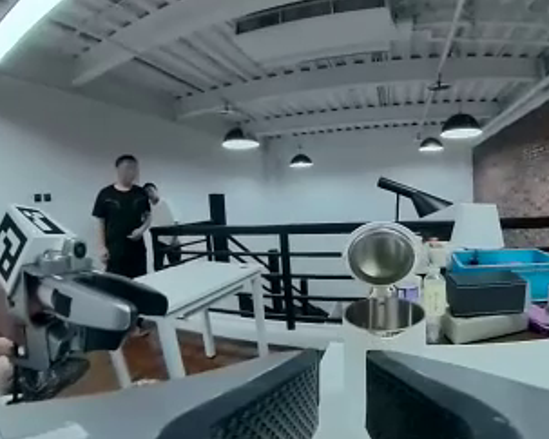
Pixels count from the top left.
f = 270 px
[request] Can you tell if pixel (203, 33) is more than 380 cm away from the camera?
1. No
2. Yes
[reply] 1
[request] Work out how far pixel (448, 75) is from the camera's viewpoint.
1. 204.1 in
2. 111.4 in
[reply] 2
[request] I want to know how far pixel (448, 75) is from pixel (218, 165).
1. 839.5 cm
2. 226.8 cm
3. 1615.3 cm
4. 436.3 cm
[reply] 4
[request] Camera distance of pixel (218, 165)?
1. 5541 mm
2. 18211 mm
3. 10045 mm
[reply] 1
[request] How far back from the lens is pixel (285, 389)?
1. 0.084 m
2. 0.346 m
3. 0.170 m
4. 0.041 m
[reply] 1
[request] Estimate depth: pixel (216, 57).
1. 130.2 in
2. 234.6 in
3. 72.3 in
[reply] 1
